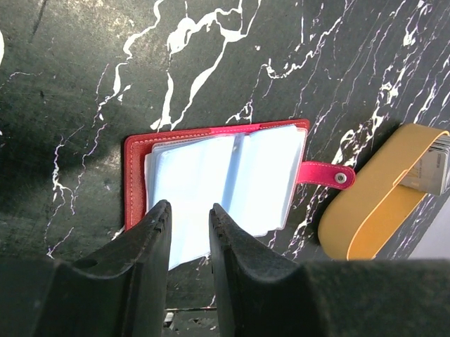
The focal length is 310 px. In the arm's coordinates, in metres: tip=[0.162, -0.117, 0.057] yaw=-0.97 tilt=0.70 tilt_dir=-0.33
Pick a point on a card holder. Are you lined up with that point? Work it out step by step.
Card holder: pixel (371, 207)
Going straight down, the gripper lands at: (153, 177)
Gap right in the image ≈ 0.218 m
Gap up in the image ≈ -0.085 m
Image right, in the arm's axes = (cos(yaw), sin(yaw)) = (cos(-0.97), sin(-0.97)) = (0.565, -0.825)
Image up, in the arm's axes = (-sin(yaw), cos(yaw)) = (0.825, 0.565)
Move = gap right × image right + gap up × image up = 0.218 × (0.565, -0.825) + (-0.085) × (0.825, 0.565) = (0.053, -0.228) m
New position = tip + move = (0.162, -0.117) + (0.053, -0.228) = (0.215, -0.345) m
Length of the move = √(0.053² + (-0.228)²) = 0.234 m
Lined up (within 0.02 m)? 0.234 ≥ 0.02, so no
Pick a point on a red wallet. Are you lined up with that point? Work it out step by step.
Red wallet: pixel (322, 173)
Going straight down, the gripper lands at: (153, 177)
Gap right in the image ≈ 0.163 m
Gap up in the image ≈ -0.043 m
Image right, in the arm's axes = (cos(yaw), sin(yaw)) = (cos(-0.97), sin(-0.97)) = (0.565, -0.825)
Image up, in the arm's axes = (-sin(yaw), cos(yaw)) = (0.825, 0.565)
Move = gap right × image right + gap up × image up = 0.163 × (0.565, -0.825) + (-0.043) × (0.825, 0.565) = (0.057, -0.159) m
New position = tip + move = (0.162, -0.117) + (0.057, -0.159) = (0.219, -0.276) m
Length of the move = √(0.057² + (-0.159)²) = 0.169 m
Lined up (within 0.02 m)? 0.169 ≥ 0.02, so no
